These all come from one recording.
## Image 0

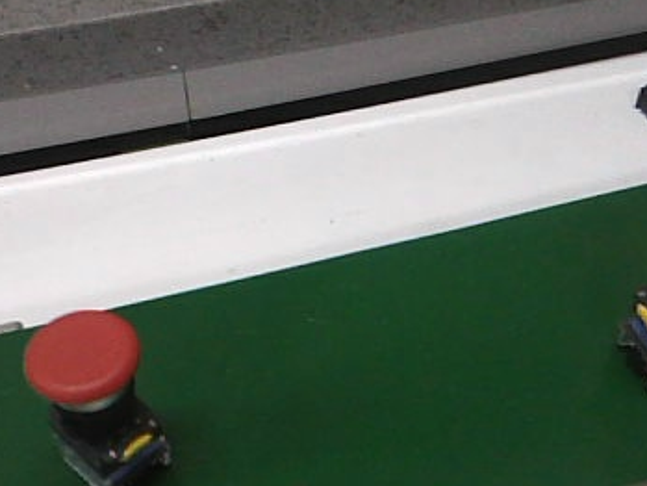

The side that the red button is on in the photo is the left.
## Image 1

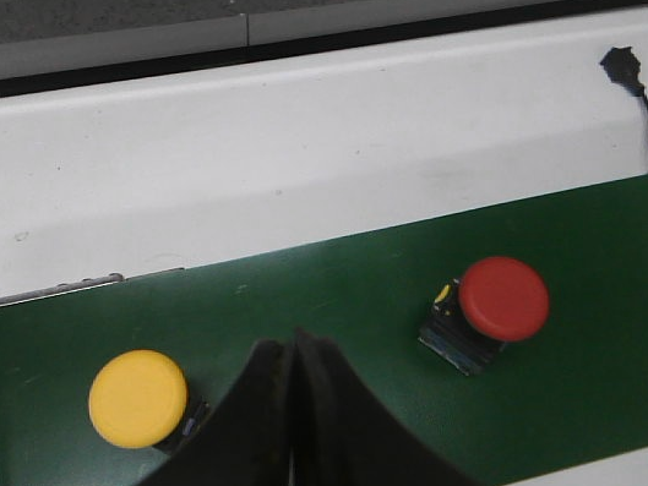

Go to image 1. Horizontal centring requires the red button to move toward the left.
